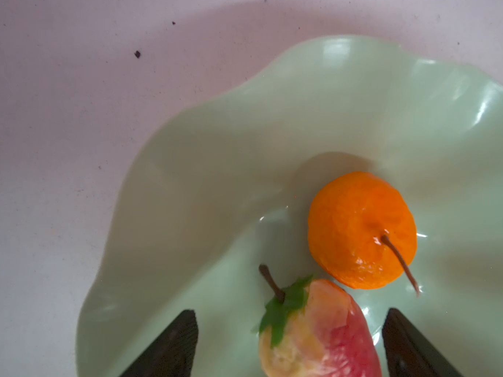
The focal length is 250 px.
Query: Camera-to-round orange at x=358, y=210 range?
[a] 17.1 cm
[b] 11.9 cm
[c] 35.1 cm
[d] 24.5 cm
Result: b
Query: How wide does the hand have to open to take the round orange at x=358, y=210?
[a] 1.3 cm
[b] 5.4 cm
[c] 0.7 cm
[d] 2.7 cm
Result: b
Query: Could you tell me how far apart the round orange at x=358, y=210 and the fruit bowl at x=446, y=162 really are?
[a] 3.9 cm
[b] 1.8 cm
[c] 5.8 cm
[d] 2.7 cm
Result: c
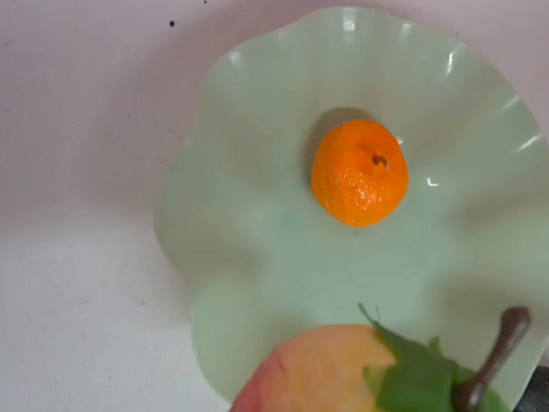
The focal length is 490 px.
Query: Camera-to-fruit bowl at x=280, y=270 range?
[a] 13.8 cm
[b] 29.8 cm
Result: b
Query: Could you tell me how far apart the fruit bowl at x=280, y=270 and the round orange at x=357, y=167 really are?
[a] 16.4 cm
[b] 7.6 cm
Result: b
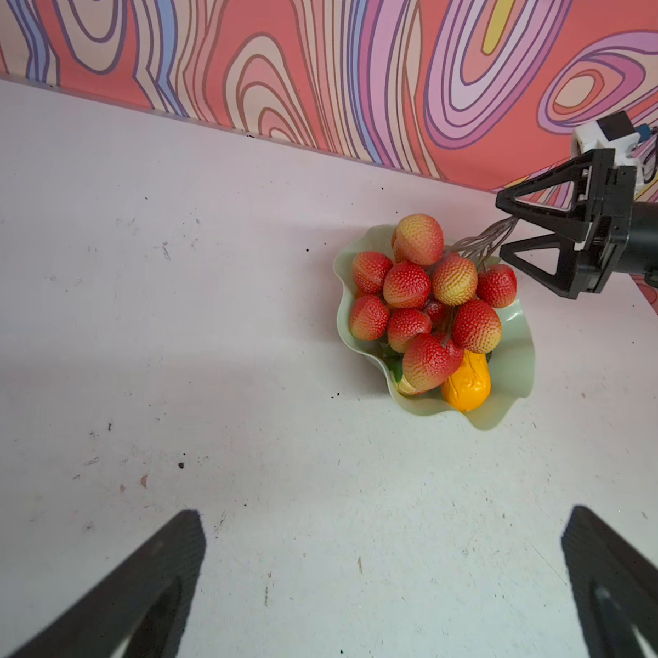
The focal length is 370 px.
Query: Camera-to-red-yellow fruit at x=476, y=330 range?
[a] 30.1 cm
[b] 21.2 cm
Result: a
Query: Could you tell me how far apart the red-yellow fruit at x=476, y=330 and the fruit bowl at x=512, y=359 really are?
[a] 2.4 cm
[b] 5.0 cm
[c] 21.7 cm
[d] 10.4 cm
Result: d
